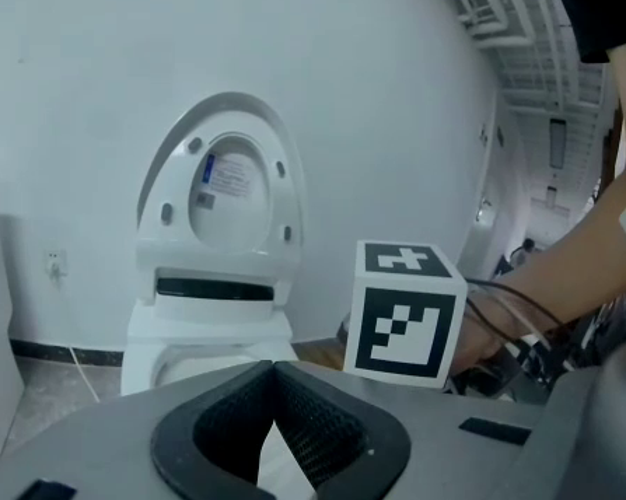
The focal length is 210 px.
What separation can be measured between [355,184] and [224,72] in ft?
2.066

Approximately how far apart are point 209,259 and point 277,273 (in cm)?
18.2

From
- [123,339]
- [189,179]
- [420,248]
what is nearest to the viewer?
[420,248]

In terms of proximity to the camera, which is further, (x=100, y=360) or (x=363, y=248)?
(x=100, y=360)

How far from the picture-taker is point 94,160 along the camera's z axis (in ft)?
1.182

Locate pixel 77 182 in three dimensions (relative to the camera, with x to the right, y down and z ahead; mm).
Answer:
(-628, -198, 347)

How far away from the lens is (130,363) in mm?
280

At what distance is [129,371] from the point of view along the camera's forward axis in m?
0.263

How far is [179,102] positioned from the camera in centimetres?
44.6

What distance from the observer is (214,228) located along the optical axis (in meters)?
0.509

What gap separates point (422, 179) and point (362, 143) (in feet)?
1.693

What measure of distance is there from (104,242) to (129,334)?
32.5 cm

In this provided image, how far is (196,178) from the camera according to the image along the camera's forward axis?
0.443 meters

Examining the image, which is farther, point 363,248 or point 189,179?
point 189,179

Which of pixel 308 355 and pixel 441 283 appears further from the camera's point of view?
pixel 308 355

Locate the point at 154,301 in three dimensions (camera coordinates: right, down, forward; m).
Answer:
(-0.348, 0.117, 0.379)

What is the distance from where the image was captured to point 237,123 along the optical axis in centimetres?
49.5

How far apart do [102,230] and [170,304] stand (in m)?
0.338

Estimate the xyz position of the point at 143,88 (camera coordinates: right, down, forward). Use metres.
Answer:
(-0.432, -0.454, 0.377)

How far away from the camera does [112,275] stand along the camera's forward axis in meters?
0.467

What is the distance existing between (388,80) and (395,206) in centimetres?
60.1

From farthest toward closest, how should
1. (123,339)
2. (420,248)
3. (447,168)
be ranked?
(447,168) → (123,339) → (420,248)

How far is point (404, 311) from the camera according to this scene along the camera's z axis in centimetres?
11.1
